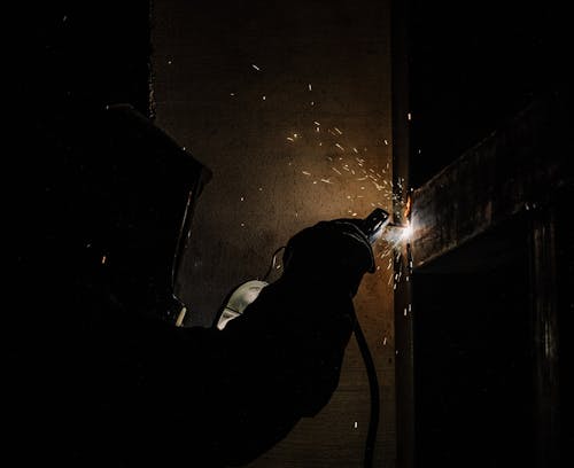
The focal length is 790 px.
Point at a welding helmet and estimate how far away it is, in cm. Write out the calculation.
Pixel: (124, 205)
Edges: (108, 107), (142, 311)
Apparent span = √((142 - 108)² + (311 - 107)²) = 207 px
Real span ≈ 29.0 cm
Depth = focal length · real span / apparent span = 790 · 29.0 / 207 = 110.7 cm
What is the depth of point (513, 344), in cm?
126.5
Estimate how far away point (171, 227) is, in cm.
119.8
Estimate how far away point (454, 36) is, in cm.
129.5
